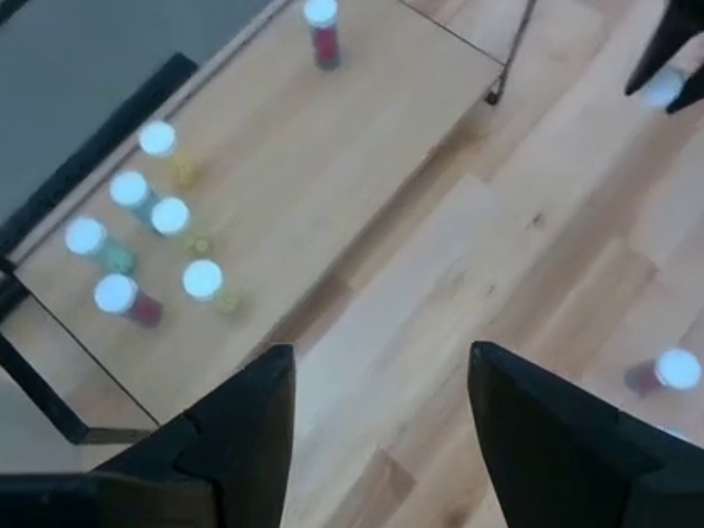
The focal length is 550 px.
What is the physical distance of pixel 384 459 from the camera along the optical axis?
42.0 centimetres

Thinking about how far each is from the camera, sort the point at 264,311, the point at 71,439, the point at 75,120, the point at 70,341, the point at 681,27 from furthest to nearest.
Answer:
1. the point at 75,120
2. the point at 70,341
3. the point at 264,311
4. the point at 681,27
5. the point at 71,439

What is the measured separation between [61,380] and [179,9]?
57.15 inches

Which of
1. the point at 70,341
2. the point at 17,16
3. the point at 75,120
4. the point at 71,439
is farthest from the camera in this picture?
the point at 17,16

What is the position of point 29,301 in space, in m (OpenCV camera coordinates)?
(-0.282, 0.032, 0.464)

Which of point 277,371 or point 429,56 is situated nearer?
point 277,371

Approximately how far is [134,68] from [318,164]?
132.2 centimetres

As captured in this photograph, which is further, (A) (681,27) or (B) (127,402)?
(B) (127,402)

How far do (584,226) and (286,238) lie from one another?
0.253 metres

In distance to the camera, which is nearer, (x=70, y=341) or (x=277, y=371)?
(x=277, y=371)

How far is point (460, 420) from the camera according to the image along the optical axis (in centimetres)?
42.7

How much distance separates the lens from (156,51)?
60.92 inches

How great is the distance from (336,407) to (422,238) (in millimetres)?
160

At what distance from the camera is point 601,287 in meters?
0.454

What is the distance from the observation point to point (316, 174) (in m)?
0.450

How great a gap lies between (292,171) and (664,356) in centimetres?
30.6

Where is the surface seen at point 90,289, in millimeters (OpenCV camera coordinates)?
(-209, 20, 426)

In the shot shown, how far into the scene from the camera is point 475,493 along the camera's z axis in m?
0.409

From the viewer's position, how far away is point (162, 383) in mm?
400

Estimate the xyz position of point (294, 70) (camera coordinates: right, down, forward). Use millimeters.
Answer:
(-51, -171, 484)

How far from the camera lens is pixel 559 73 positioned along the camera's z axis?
52.0 centimetres

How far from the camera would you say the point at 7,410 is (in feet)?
1.133

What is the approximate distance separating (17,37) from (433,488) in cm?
180.4
